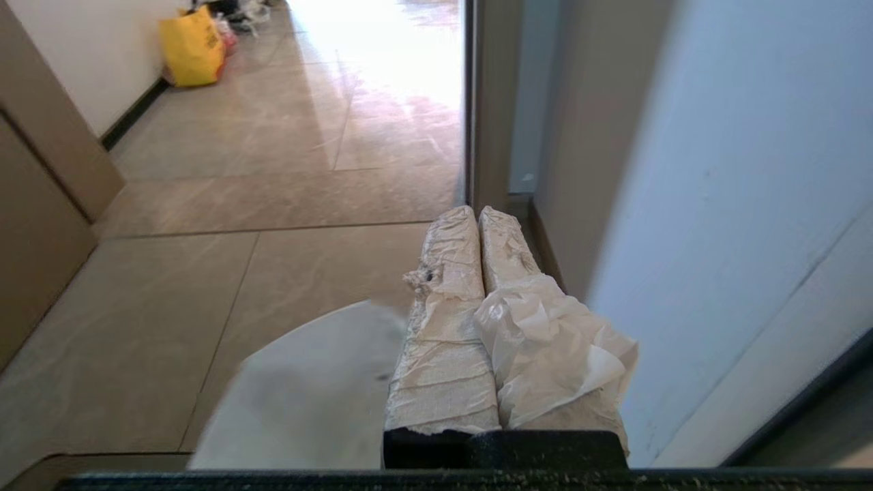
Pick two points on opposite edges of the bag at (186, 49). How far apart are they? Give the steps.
Physical size ≈ 22.8 cm
Endpoints: (164, 55), (221, 41)
Size in the image = √((221 - 164)² + (55 - 41)²) = 59 px
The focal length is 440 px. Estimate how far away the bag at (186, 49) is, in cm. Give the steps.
Distance = focal length · physical size / size in the image = 440 · 22.8 / 59 = 170.0 cm
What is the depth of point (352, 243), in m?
1.085
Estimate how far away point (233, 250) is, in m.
1.083
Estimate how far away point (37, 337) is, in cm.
91.6
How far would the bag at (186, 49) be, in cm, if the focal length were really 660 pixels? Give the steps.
Distance = focal length · physical size / size in the image = 660 · 22.8 / 59 = 255.1 cm
